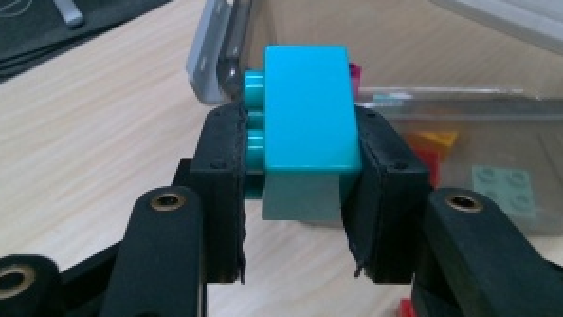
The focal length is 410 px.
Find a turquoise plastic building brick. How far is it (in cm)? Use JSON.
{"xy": [298, 95], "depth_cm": 9.5}
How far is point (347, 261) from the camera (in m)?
0.250
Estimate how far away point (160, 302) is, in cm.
5.0
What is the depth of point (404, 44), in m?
0.311
